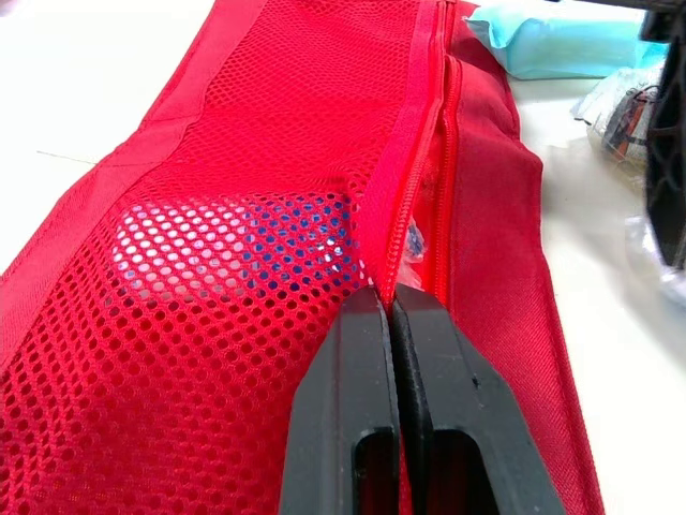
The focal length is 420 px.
Is point (159, 120) out past 300 mm from the camera? (yes/no) No.
Which one is more in the foreground, point (172, 443) or point (459, 45)? The nearer one is point (172, 443).
Camera distance of point (452, 118)? 171 mm, roughly.
How much distance separates the camera from point (385, 250)? That's 104 mm.
Need depth of point (63, 224) from the camera. 136 mm from the camera.
Distance of point (510, 274) from the lens? About 136 mm from the camera.
Quick check: how far is point (459, 45) from point (452, 118)? ~72 mm
